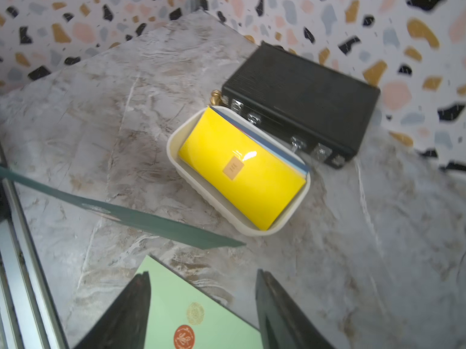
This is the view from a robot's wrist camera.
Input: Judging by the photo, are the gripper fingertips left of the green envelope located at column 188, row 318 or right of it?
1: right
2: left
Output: 1: right
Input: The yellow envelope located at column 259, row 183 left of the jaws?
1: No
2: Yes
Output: 1: No
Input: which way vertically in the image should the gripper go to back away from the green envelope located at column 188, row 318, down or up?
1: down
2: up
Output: 2: up
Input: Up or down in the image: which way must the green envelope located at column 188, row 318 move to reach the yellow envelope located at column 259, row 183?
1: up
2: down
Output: 1: up
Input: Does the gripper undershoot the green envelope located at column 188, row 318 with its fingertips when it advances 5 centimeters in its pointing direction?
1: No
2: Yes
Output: 2: Yes
